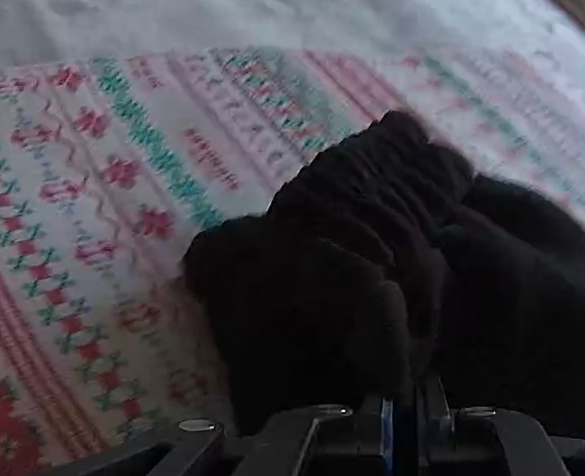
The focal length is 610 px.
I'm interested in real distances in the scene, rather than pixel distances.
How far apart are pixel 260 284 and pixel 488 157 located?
27.1cm

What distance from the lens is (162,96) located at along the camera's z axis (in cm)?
30.1

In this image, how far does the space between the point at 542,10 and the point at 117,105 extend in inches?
33.57

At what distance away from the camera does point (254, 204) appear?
0.902 ft

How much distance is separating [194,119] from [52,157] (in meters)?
0.081

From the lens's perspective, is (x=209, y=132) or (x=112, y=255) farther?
(x=209, y=132)

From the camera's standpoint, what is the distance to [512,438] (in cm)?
8.6

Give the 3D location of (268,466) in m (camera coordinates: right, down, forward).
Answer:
(-0.004, 0.032, 0.082)

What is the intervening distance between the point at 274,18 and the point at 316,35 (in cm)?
3.4

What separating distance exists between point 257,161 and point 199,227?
6.3cm

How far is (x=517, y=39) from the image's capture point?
0.676 meters

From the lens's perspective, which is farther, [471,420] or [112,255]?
[112,255]

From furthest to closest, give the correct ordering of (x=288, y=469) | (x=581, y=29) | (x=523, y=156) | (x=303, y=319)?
1. (x=581, y=29)
2. (x=523, y=156)
3. (x=303, y=319)
4. (x=288, y=469)

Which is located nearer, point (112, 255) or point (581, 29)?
point (112, 255)

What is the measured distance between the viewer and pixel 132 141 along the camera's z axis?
26.9 centimetres

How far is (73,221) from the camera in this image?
0.224 m

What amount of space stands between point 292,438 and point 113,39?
0.282 m

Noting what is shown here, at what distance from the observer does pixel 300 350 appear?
0.175 meters

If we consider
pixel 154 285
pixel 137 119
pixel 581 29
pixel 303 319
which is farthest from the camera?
pixel 581 29

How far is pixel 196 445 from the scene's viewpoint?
0.297ft

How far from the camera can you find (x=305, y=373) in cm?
17.4

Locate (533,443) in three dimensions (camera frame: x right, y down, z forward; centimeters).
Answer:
(3.5, 3.1, 8.3)

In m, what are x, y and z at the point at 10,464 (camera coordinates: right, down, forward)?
(-0.082, 0.063, 0.153)
